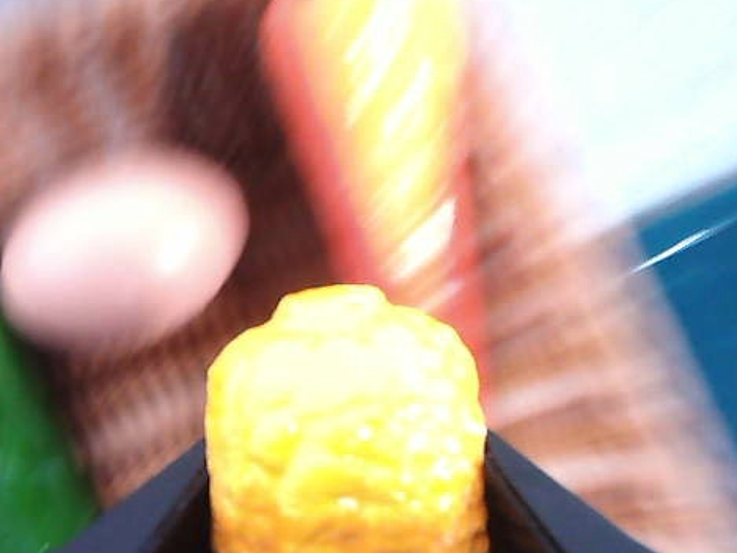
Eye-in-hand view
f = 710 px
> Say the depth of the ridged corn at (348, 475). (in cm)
8.8 cm
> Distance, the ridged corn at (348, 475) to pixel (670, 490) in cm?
10.2 cm
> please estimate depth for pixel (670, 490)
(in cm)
15.9 cm
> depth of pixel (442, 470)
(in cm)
9.2 cm
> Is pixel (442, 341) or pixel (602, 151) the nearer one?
pixel (442, 341)
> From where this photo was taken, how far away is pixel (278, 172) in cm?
21.1 cm
